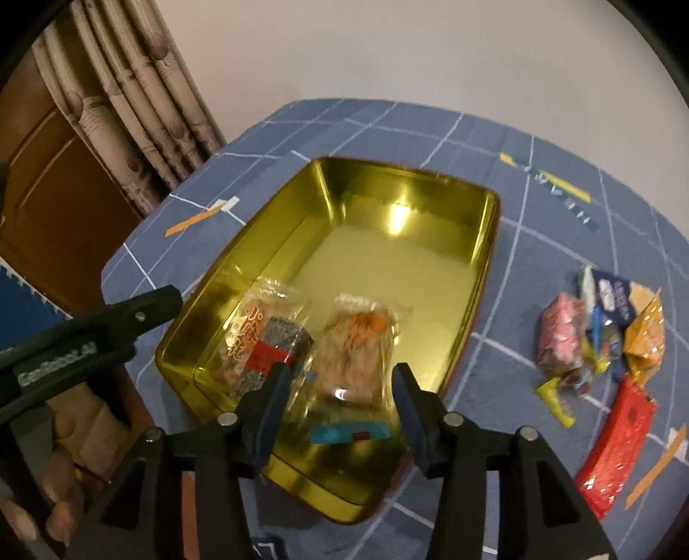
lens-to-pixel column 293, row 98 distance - 0.511 m
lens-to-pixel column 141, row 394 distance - 0.195 m
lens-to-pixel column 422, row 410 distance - 0.079 m
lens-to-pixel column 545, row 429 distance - 0.120 m
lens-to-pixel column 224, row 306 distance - 0.203 m
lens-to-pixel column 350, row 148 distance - 0.319 m
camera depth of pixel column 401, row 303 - 0.190 m
